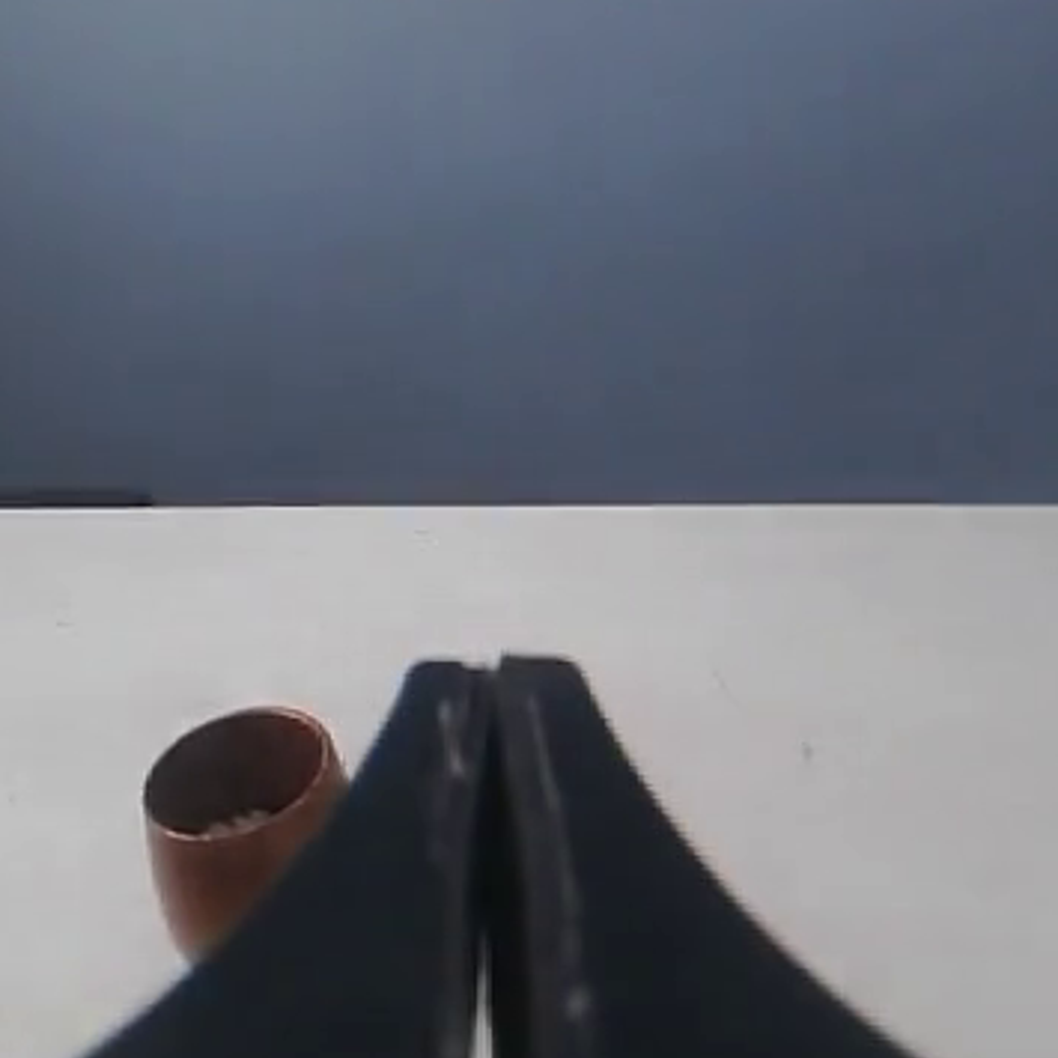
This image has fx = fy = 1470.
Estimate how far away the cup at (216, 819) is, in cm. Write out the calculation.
Physical size ≈ 7.6 cm
Edges: (158, 889), (306, 713)
Apparent size = √((306 - 158)² + (889 - 713)²) = 230 px
Depth = focal length × physical size / apparent size = 1470 × 7.6 / 230 = 48.6 cm
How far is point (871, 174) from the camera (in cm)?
87.8
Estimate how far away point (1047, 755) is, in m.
0.56
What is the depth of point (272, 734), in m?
0.52
